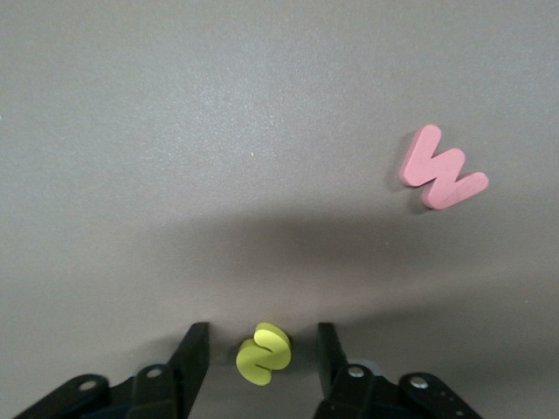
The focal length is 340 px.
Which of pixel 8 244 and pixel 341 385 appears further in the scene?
pixel 8 244

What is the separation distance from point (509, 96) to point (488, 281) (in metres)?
0.080

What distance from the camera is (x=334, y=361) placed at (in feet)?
0.405

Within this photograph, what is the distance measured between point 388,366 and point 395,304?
0.030 metres

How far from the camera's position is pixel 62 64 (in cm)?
14.3

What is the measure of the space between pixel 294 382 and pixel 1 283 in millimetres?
142

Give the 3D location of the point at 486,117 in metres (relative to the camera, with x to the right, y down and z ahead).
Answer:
(0.086, -0.041, 0.141)

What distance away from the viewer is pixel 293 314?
0.500 feet

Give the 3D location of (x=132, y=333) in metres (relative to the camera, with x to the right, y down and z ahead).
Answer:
(-0.069, 0.055, 0.155)

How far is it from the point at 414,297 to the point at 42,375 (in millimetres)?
176

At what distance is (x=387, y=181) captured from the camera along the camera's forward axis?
14.5 cm

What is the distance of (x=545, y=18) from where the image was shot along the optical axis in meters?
0.137

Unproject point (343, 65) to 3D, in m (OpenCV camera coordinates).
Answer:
(0.026, -0.062, 0.141)

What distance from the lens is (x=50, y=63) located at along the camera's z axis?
0.143 meters

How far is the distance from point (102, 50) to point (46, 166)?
56 mm

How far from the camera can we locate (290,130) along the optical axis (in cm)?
14.4

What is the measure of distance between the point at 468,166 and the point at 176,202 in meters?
0.127

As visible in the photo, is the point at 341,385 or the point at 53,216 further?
the point at 53,216

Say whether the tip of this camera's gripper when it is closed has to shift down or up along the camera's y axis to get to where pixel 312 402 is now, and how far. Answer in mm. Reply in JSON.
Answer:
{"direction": "down", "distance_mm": 26}

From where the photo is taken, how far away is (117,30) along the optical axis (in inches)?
5.55

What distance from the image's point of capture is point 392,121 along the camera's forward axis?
0.143 metres

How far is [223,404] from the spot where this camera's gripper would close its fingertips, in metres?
0.033

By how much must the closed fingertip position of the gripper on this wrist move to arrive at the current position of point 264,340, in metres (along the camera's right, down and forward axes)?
(0.003, -0.007, -0.017)

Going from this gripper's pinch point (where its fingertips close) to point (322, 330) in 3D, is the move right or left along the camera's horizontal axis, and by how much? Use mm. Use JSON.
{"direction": "right", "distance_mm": 28}
